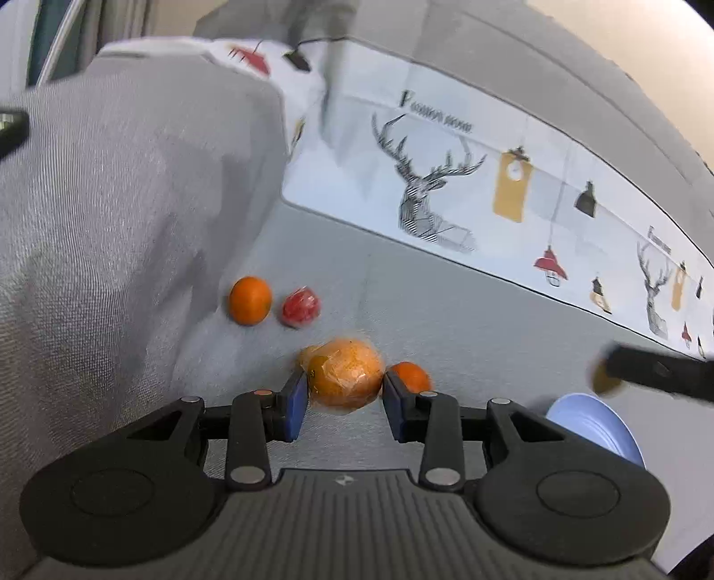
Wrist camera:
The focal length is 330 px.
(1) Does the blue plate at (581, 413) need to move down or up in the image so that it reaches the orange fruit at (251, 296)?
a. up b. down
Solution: a
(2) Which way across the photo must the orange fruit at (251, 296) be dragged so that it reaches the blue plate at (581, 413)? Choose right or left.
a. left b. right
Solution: b
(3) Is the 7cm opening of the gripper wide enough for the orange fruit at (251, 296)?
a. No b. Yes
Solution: b
